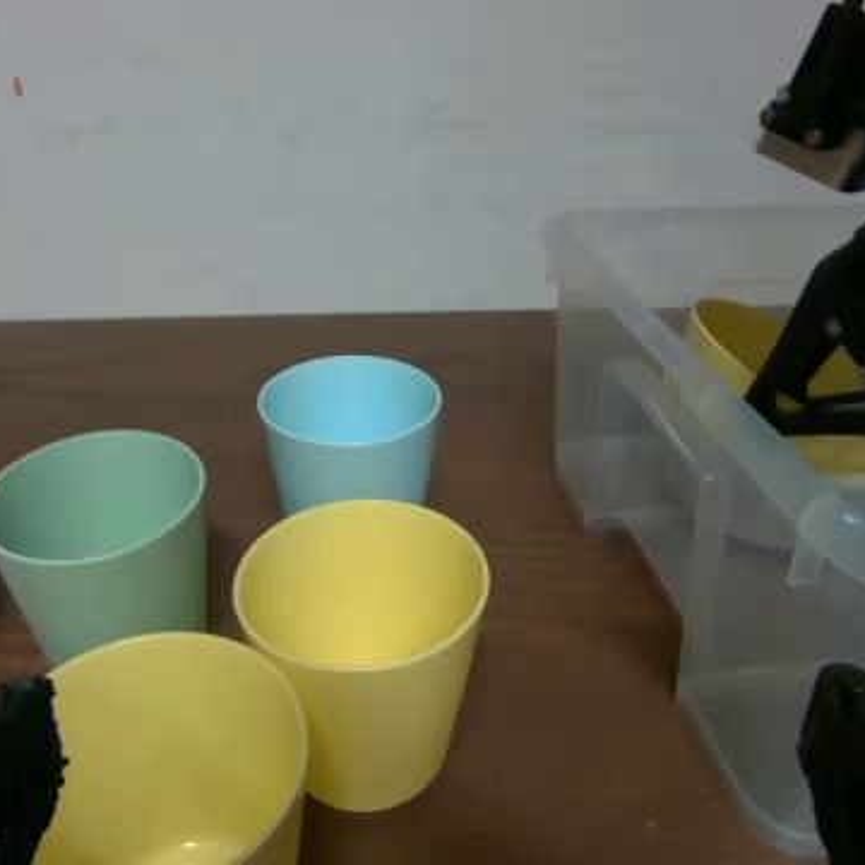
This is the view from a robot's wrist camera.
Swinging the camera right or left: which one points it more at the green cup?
left
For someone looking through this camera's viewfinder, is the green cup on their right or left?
left
